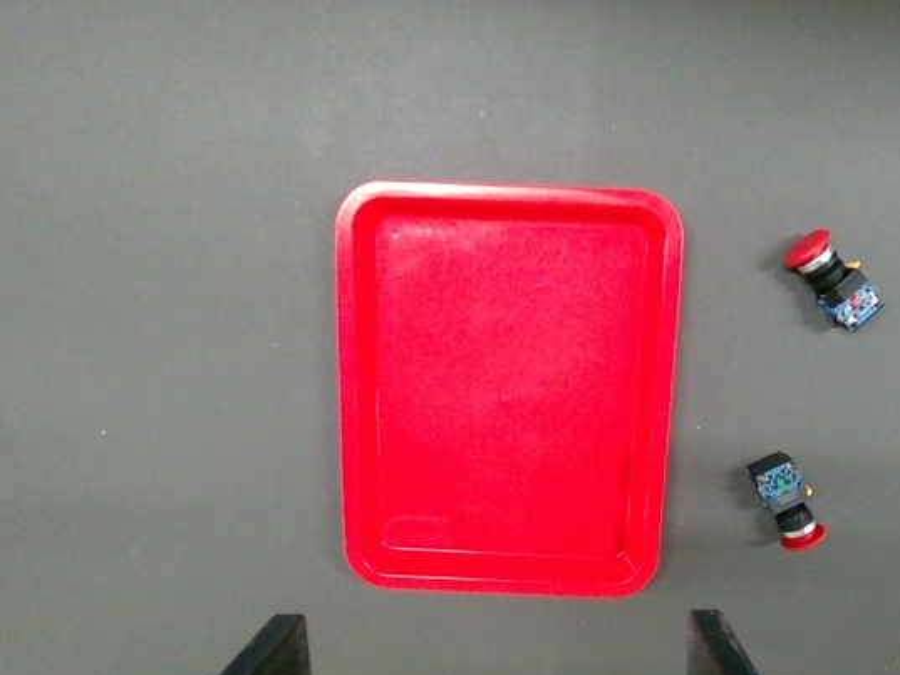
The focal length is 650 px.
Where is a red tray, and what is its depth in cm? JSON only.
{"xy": [508, 314], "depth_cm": 52.6}
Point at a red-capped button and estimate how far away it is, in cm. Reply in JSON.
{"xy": [813, 243], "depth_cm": 48.9}
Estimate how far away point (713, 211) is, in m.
0.510
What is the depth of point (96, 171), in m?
0.507
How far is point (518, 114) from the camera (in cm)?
49.5
